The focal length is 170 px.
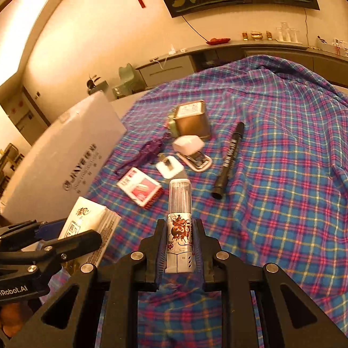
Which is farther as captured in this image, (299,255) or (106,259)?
(106,259)

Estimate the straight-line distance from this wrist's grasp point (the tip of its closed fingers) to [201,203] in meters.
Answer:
0.06

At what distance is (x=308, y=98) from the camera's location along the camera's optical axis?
0.671 feet

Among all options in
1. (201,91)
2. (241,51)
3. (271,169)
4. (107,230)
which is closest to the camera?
(107,230)

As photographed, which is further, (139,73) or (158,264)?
(139,73)

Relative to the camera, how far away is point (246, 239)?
127 mm

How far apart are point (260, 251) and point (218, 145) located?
0.503 ft

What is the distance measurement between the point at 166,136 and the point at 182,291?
234 mm

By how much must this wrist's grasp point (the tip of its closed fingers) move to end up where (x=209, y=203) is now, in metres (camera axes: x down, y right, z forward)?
(-0.010, 0.034, 0.049)

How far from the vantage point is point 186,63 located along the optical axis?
1.26 meters

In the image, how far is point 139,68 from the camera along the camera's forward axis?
147.6 centimetres

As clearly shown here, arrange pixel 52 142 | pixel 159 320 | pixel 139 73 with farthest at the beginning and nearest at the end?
pixel 139 73 → pixel 52 142 → pixel 159 320

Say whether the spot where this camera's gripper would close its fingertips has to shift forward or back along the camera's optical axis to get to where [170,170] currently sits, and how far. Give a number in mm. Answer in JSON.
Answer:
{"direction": "forward", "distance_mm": 48}

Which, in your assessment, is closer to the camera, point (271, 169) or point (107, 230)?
point (107, 230)

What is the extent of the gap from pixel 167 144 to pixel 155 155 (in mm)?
29

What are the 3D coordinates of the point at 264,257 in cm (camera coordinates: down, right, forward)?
(7.1, 7.7, 11.3)

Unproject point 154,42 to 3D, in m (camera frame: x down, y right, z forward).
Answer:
(-1.507, -0.233, 1.426)

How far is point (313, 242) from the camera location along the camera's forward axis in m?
0.10

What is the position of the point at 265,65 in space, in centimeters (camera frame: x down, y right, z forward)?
(-27.7, 22.7, 30.1)

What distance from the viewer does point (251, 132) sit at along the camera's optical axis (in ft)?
0.70

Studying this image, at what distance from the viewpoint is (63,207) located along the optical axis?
232mm

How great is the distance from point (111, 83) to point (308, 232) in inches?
107.96

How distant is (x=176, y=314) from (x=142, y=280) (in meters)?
0.07

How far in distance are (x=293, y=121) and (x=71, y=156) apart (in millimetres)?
375

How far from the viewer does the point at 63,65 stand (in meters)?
2.05

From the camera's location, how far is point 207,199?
18.1 cm

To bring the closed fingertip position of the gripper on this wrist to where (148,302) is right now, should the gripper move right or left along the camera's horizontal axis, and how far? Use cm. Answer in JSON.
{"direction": "left", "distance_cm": 2.8}
